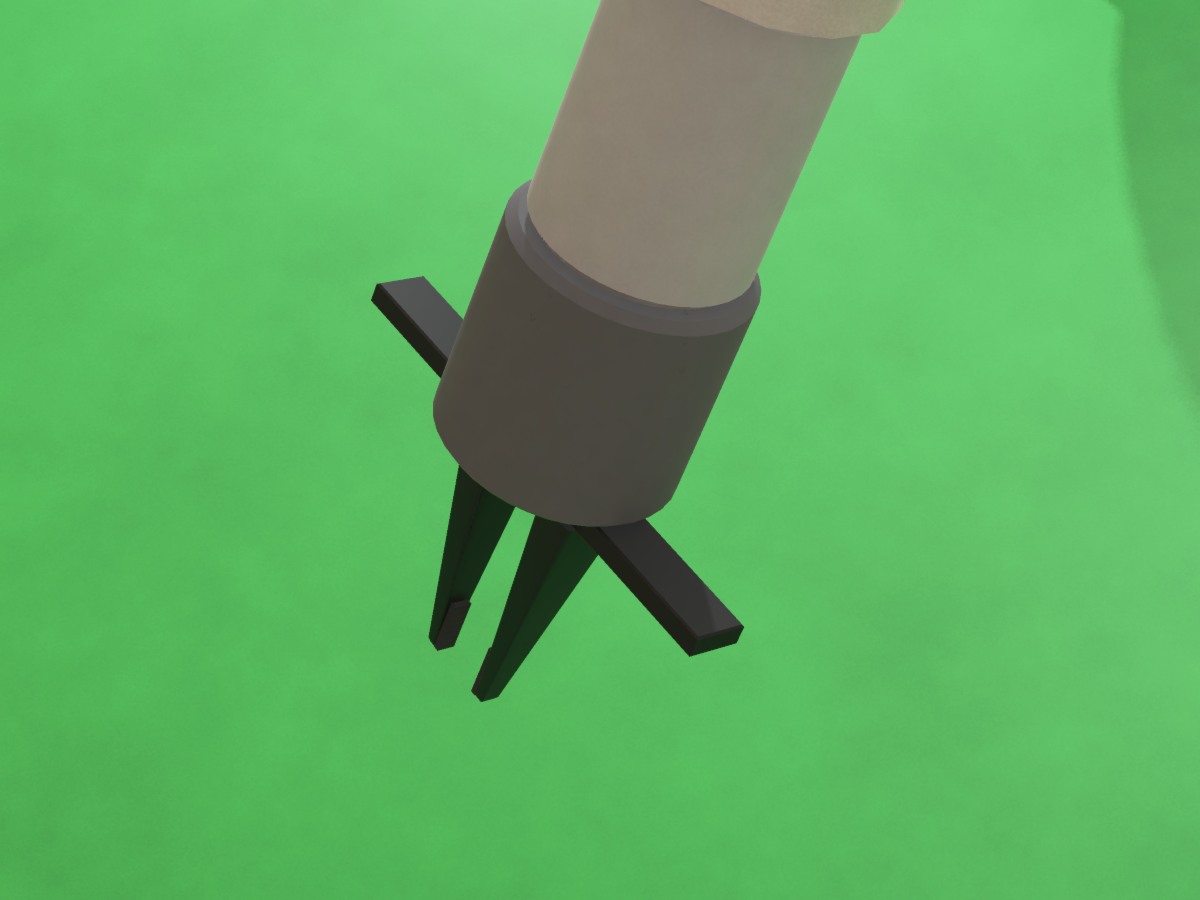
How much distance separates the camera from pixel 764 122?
2.017 feet

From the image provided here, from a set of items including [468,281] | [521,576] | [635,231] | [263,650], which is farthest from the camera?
[468,281]

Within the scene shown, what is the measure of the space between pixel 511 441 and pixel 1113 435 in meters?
0.344

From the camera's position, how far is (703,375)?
65.6 cm

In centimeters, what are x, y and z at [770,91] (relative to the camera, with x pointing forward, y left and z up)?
(61.0, -3.4, 7.2)

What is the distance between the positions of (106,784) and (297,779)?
2.15 inches

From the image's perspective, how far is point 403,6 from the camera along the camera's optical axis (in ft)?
3.432

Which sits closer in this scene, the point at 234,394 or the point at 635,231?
the point at 635,231

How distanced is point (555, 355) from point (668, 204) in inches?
1.75

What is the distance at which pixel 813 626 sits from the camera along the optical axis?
0.912 meters

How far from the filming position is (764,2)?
591 mm

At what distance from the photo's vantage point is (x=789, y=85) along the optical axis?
0.611 metres

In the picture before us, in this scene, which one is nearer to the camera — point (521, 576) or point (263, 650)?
point (521, 576)

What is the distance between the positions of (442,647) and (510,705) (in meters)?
0.159

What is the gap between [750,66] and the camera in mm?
605

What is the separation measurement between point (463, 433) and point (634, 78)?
98mm

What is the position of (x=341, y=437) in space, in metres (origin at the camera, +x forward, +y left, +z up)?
(0.945, 0.080, 0.004)

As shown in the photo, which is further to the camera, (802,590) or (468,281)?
(468,281)

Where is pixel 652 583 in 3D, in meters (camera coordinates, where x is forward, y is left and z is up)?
(0.667, -0.012, -0.029)

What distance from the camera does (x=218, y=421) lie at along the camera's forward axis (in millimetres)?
946

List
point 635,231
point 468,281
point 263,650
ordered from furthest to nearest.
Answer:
point 468,281 → point 263,650 → point 635,231

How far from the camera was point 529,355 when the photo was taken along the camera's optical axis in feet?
2.134
